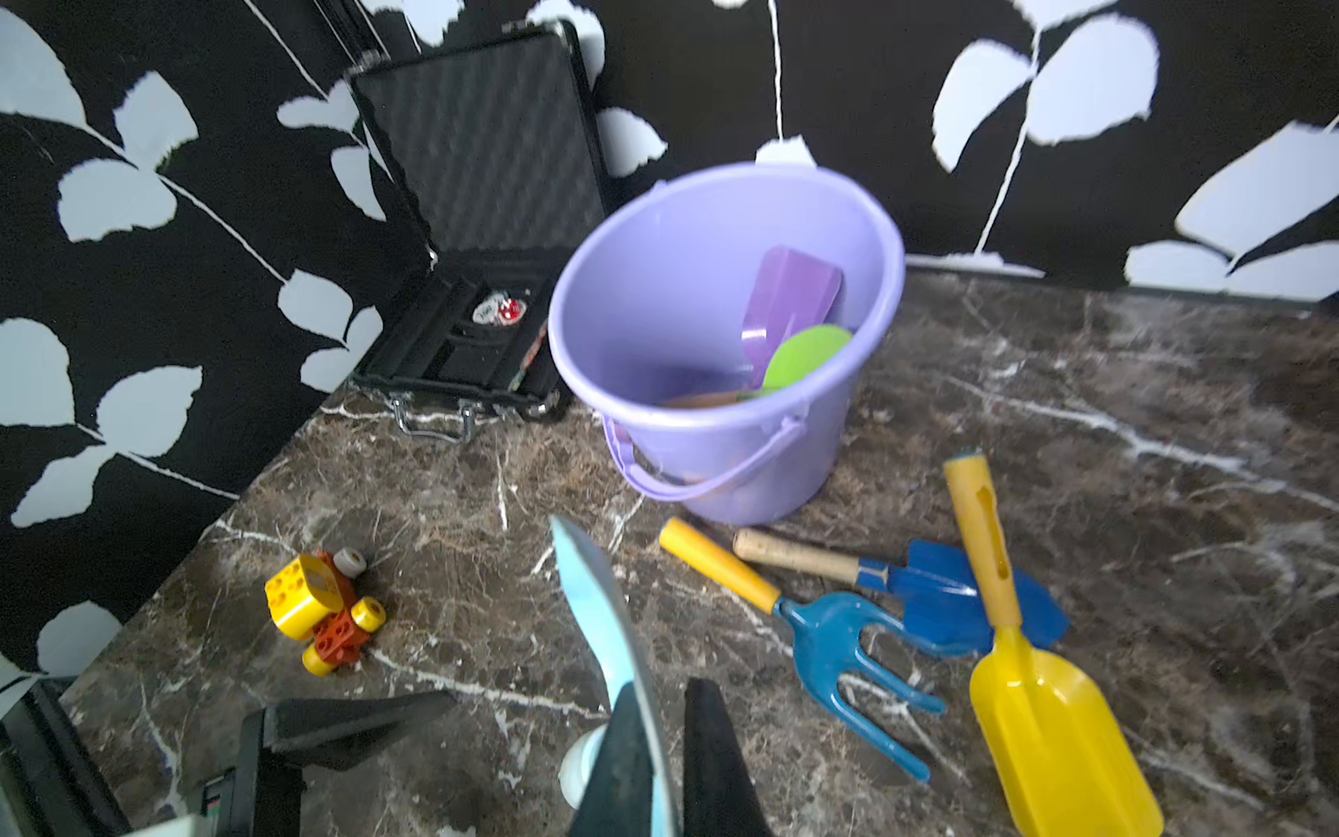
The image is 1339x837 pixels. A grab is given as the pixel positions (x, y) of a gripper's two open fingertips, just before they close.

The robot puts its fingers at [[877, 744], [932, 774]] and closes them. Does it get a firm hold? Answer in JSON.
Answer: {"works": false, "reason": "slips"}

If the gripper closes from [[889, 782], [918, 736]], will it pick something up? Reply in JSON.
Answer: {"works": true}

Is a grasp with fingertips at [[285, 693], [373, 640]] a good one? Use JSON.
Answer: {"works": false, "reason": "misses"}

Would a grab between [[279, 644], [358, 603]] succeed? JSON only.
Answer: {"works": true}

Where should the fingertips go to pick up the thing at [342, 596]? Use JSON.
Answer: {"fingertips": [[276, 635], [361, 585]]}

